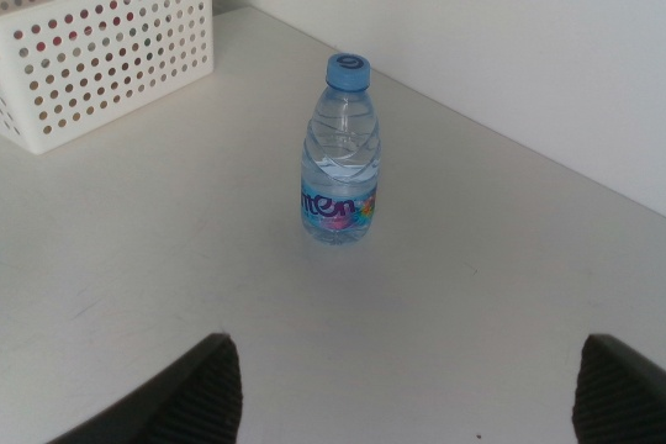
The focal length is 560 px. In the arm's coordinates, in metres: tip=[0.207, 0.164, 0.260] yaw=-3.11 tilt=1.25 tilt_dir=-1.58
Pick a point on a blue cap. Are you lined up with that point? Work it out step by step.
Blue cap: at (348, 65)
Spot straight below the gripper: below the image
Offset right in the image ≈ -0.025 m
Offset up in the image ≈ 0.319 m
Image right, in the arm's axes = (cos(yaw), sin(yaw)) = (cos(-3.11), sin(-3.11)) = (-1.000, -0.032)
Image up, in the arm's axes = (-sin(yaw), cos(yaw)) = (0.032, -1.000)
Move = offset right · image right + offset up · image up = -0.025 · (-1.000, -0.032) + 0.319 · (0.032, -1.000) = (0.035, -0.318) m
Target = tip + move = (0.207, 0.164) + (0.035, -0.318) = (0.242, -0.154) m
Length of the move = √(0.035² + (-0.318)²) = 0.320 m
Lined up (within 0.02 m)? 0.320 ≥ 0.02, so no
